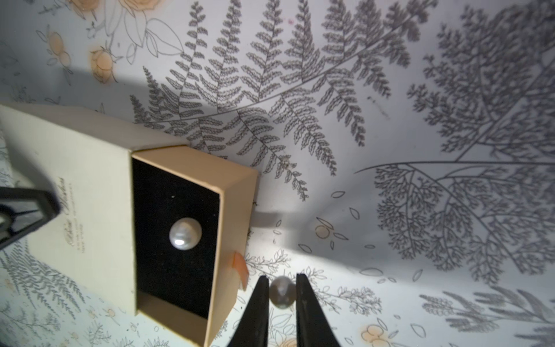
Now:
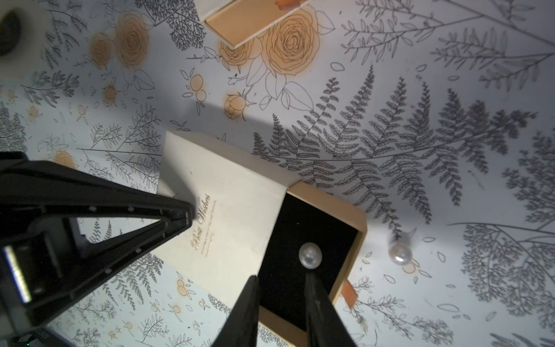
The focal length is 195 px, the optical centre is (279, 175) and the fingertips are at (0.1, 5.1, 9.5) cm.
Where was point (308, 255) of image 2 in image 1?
[179, 234]
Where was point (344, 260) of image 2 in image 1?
[217, 232]
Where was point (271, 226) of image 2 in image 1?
[129, 203]
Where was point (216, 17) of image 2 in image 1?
out of view
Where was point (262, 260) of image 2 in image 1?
[135, 248]
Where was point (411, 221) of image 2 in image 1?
[315, 175]
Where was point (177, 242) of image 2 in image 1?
[53, 241]
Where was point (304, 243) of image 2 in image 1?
[178, 220]
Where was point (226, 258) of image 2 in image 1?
[100, 251]
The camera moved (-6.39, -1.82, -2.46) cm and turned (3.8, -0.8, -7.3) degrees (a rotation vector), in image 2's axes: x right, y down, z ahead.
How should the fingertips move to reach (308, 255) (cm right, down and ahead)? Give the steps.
Same point in image 1: (179, 234)
Lens distortion: small
Corrected for the turn = (179, 234) rotated by (-3.8, 0.8, 7.3) degrees = (173, 235)
Shift in x = 173 - 308 = -135 px
Pixels from centre = 173 - 279 = -106 px
Depth = (focal length · move right - pixels from centre · move ahead) / shift = (195 · (-6.39) - (-106) · (-2.46)) / (-135) = (-1246.05 - 260.76) / (-135) = -1506.81 / (-135) = 11.2 cm
Right of the camera ≈ 1.6 cm
Down from the camera ≈ 4.3 cm
From the fingertips = (right, down, depth) - fingertips = (1.6, 4.3, 11.2) - (0.1, 5.1, 9.5) = (1.5, -0.8, 1.7) cm
If I closed now, would that point be between the fingertips? no
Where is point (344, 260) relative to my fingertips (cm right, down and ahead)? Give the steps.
Same point in image 1: (217, 232)
Lens distortion: small
Corrected for the turn = (217, 232) rotated by (-3.8, 0.8, 7.3) degrees = (211, 238)
Shift in x = 211 - 344 = -133 px
Pixels from centre = 211 - 279 = -68 px
Depth = (focal length · move right - pixels from centre · move ahead) / shift = (195 · (-6.39) - (-68) · (-2.46)) / (-133) = (-1246.05 - 167.28) / (-133) = -1413.33 / (-133) = 10.6 cm
Right of the camera ≈ 3.5 cm
Down from the camera ≈ 4.4 cm
From the fingertips = (right, down, depth) - fingertips = (3.5, 4.4, 10.6) - (0.1, 5.1, 9.5) = (3.4, -0.7, 1.1) cm
If I closed now, would that point be between the fingertips? maybe
